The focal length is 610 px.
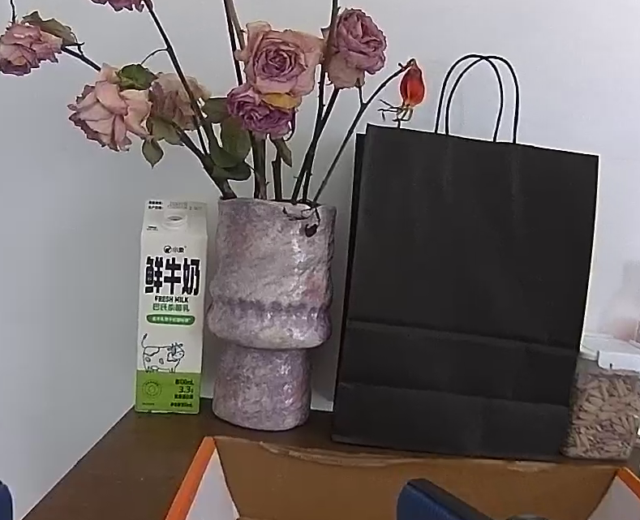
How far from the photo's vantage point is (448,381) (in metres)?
0.624

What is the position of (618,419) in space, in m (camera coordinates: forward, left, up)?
(0.624, -0.352, -0.169)

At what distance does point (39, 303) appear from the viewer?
75.2 centimetres

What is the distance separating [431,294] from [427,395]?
0.105 m

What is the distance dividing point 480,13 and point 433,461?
1.770 ft

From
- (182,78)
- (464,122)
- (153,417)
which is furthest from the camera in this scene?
(464,122)

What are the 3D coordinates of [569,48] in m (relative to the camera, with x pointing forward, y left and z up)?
(0.695, -0.324, 0.271)

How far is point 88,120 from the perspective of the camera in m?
0.494

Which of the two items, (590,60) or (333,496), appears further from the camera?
(590,60)

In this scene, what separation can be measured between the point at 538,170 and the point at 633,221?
20.6cm

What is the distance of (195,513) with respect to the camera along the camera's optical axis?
335 millimetres

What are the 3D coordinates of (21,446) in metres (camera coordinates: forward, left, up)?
(0.773, 0.429, -0.268)

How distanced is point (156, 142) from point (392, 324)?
298mm

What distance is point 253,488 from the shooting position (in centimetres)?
42.5

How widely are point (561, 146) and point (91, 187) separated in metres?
0.595

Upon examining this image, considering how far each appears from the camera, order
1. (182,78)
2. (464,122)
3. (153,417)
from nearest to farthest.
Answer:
(182,78), (153,417), (464,122)

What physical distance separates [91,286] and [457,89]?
0.523 m

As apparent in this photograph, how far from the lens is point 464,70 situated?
0.695 meters

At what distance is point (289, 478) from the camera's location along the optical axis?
0.425 metres

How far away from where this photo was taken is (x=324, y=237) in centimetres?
63.3

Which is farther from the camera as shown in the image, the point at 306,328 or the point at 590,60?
the point at 590,60

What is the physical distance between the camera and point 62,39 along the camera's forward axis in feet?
1.778

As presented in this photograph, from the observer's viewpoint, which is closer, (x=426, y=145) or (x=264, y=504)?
(x=264, y=504)
